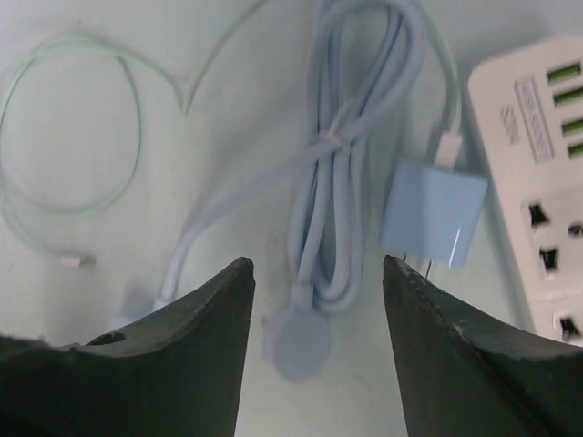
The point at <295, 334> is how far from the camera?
Roughly 0.211 m

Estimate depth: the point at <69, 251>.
Roughly 0.279 m

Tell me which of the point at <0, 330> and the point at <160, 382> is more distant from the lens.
The point at <0, 330>

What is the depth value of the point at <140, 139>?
Roughly 0.252 m

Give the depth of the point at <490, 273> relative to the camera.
Roughly 0.188 m

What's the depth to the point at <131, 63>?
Roughly 0.250 m

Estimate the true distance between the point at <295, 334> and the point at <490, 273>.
Roughly 0.106 m

